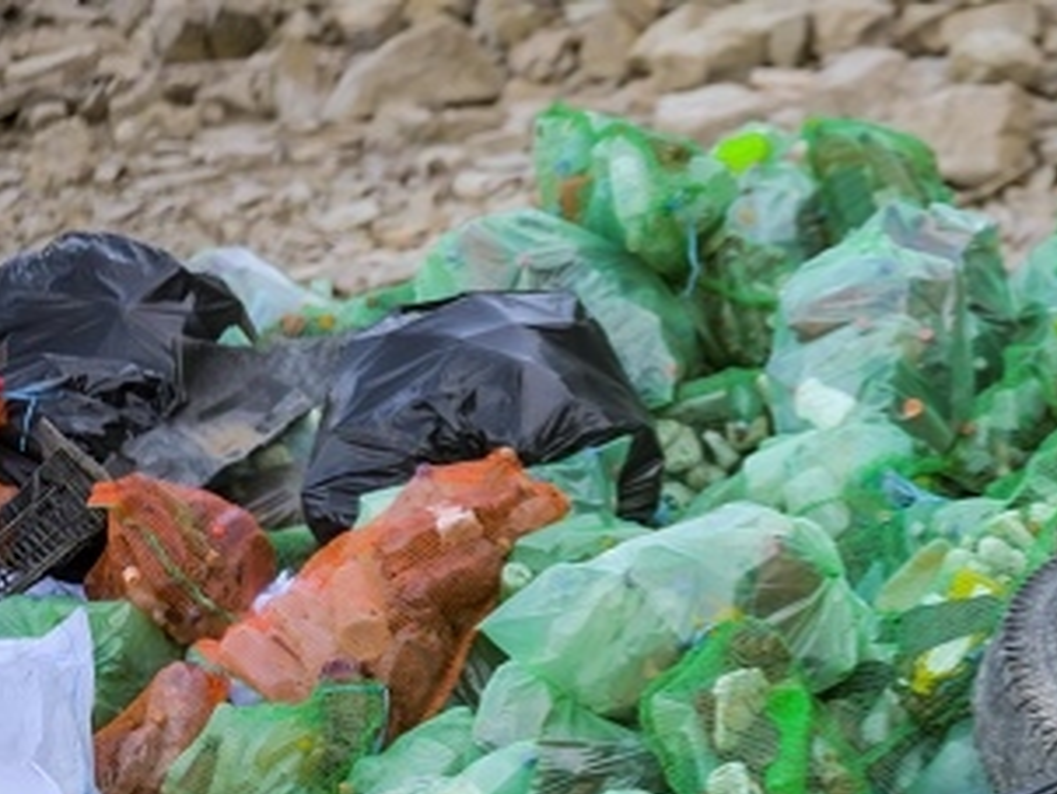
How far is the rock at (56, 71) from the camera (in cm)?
2260.9
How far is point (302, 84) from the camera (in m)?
22.12
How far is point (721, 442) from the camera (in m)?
13.69
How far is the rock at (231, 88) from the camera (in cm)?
2220.3
